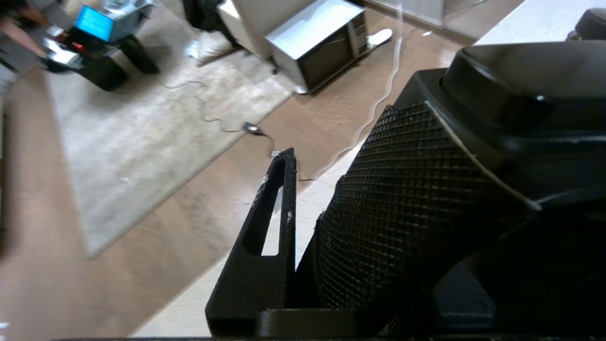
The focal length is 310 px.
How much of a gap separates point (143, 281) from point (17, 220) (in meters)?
1.24

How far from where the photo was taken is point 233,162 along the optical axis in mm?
1732

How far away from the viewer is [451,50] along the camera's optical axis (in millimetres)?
1629

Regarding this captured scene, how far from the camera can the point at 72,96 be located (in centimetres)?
267.8

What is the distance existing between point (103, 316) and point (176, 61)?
1.86 meters

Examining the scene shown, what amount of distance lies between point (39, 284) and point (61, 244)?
22.9 centimetres

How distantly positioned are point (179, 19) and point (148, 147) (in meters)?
1.47

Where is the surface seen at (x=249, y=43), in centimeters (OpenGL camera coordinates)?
(-32.4, 79.5, -185.5)

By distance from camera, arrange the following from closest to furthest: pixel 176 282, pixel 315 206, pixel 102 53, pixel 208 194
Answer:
pixel 315 206 < pixel 176 282 < pixel 208 194 < pixel 102 53

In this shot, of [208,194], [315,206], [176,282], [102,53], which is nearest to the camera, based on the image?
[315,206]

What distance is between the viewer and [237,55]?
87.65 inches

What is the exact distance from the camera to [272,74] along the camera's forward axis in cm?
200.4

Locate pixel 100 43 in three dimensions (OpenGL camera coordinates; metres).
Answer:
(-1.330, 0.860, -1.994)

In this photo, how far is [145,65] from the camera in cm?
239.3

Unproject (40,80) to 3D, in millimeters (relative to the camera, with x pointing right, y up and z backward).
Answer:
(-2625, 939, -3035)

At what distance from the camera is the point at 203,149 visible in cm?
185.4

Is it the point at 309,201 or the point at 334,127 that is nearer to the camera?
the point at 309,201

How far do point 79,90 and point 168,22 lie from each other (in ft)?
3.28

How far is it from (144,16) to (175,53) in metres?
0.40

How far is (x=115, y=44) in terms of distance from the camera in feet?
6.67

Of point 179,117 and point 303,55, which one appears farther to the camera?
point 179,117

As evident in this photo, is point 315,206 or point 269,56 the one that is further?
point 269,56

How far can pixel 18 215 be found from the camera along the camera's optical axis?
6.727 feet
